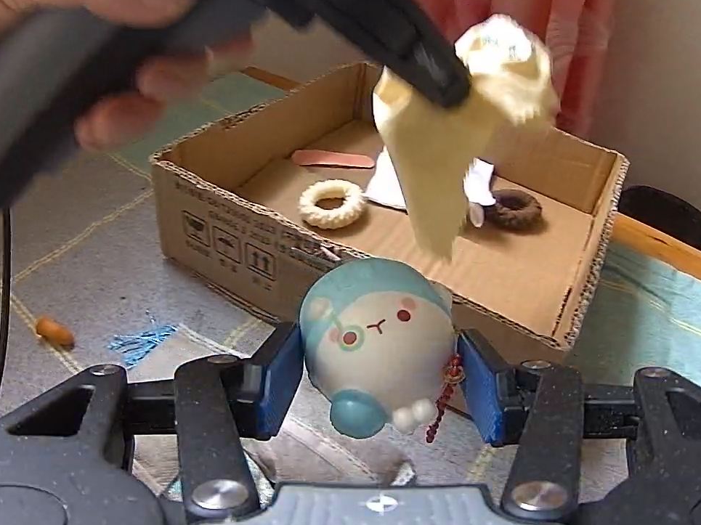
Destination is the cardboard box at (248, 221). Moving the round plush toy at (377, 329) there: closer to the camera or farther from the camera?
Farther
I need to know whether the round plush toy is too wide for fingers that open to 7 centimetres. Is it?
No
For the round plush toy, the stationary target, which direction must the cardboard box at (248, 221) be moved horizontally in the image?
Right
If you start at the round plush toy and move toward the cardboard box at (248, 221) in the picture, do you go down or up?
Up
